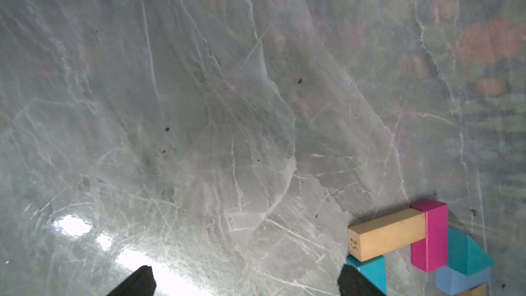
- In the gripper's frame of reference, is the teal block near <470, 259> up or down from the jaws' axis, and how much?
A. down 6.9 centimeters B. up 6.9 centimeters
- A
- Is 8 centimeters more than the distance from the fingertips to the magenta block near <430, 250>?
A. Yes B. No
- B
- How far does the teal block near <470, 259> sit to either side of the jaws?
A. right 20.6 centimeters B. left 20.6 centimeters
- A
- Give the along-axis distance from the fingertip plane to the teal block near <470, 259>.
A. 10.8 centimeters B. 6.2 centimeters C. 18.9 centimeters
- B
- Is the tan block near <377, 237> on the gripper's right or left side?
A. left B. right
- B
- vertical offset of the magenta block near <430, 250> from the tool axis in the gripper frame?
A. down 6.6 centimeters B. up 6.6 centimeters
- A
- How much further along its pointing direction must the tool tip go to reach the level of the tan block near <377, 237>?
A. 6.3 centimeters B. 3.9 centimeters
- A
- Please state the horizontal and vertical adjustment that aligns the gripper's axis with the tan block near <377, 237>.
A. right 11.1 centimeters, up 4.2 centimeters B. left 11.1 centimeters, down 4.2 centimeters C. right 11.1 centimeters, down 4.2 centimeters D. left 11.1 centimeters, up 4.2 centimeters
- C
